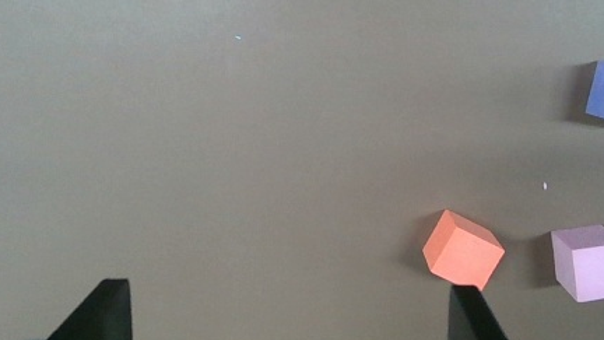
**If the pink block at x=589, y=253 and the orange cube at x=462, y=251 traded places in a tray, with the orange cube at x=462, y=251 moving to where the pink block at x=589, y=253 is, which way in the image would the orange cube at x=462, y=251 move, right or left?
(A) right (B) left**
A

**After a pan to centre the pink block at x=589, y=253 that stops halfway, on which side of centre does the pink block at x=589, y=253 remain, right or left?
(A) right (B) left**
A

**Which image direction, right or left, takes a centred tool away from the orange cube at x=462, y=251?
(A) left (B) right**
A

